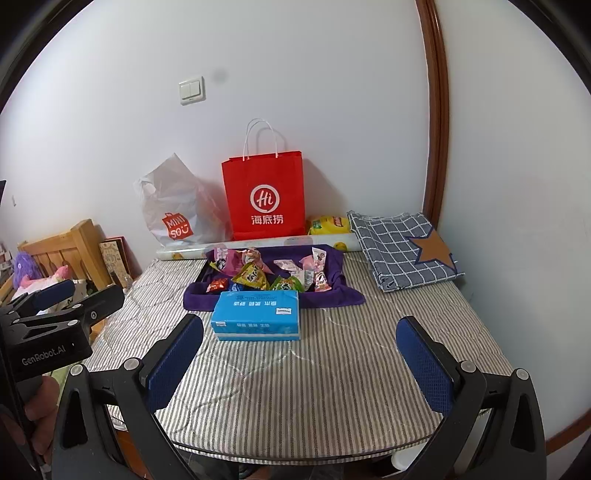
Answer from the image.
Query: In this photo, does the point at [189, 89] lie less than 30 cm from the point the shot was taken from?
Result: nope
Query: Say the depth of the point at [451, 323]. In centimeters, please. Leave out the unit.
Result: 39
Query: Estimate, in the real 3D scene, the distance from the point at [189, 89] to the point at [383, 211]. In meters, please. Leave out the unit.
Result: 0.79
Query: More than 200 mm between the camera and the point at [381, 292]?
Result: yep
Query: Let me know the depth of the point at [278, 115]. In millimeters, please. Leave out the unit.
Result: 603
